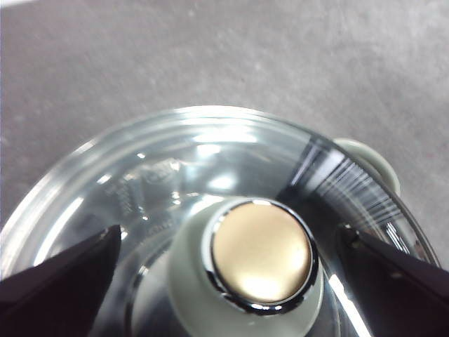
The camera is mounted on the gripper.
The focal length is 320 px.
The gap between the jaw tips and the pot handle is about 17.4 centimeters.
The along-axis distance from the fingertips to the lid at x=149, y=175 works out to 8.3 centimeters.
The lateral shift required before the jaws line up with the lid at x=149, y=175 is 5.4 centimeters to the left.
